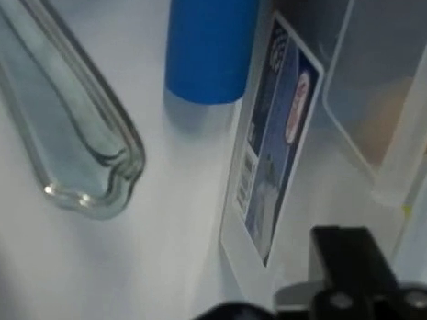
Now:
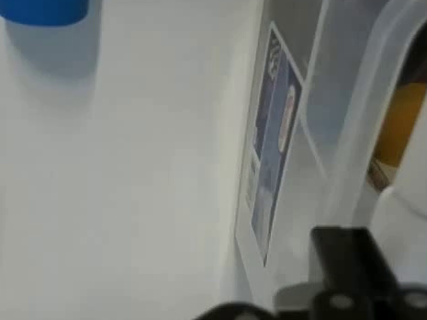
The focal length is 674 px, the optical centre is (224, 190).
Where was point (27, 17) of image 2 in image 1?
[197, 97]
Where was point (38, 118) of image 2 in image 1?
[177, 178]
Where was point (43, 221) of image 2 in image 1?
[172, 266]
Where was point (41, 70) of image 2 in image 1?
[184, 137]
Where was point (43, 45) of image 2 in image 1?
[187, 116]
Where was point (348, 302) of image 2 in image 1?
on the gripper
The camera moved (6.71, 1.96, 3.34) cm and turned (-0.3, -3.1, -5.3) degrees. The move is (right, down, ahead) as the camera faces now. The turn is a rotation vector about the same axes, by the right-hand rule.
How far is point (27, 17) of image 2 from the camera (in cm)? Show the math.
In image 1: (197, 97)
Lens distortion: small
Without the rotation = (197, 97) rotated by (0.3, 3.1, 5.3) degrees = (242, 93)
Shift in x = 242 − 27 = 215 px
Pixels from centre = 242 − 224 = 18 px
Depth = (focal length × move right − pixels from centre × move ahead) / shift = (674 × 6.71 − 18 × 3.34) / 215 = (4522.54 − 60.12) / 215 = 4462.42 / 215 = 20.8 cm
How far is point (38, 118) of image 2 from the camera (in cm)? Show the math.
In image 1: (177, 178)
Lens distortion: small
Without the rotation = (177, 178) rotated by (0.3, 3.1, 5.3) degrees = (215, 172)
Shift in x = 215 − 38 = 177 px
Pixels from centre = 215 − 224 = -9 px
Depth = (focal length × move right − pixels from centre × move ahead) / shift = (674 × 6.71 − (-9) × 3.34) / 177 = (4522.54 − (-30.06)) / 177 = 4552.6 / 177 = 25.7 cm
